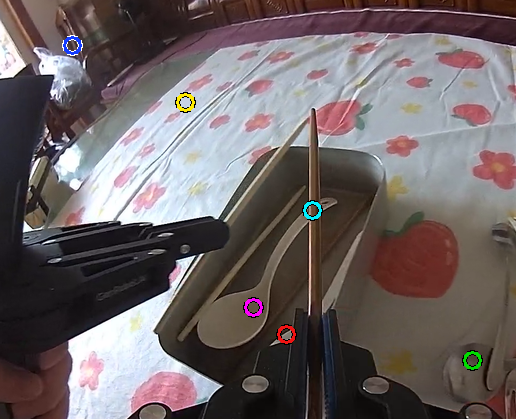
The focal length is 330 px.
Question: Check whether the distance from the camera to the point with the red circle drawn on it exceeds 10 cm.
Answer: yes

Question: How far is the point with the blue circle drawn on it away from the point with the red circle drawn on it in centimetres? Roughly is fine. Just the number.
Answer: 211

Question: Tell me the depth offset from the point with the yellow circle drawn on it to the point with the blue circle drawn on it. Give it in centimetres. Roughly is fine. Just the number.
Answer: 97

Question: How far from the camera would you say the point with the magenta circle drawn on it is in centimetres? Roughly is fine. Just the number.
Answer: 25

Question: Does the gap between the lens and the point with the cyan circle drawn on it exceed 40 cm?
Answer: no

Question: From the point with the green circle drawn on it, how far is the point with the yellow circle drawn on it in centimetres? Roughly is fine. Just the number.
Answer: 62

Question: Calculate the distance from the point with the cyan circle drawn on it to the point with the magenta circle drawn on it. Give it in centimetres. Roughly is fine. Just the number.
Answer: 11

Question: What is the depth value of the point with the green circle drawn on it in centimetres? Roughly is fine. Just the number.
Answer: 17

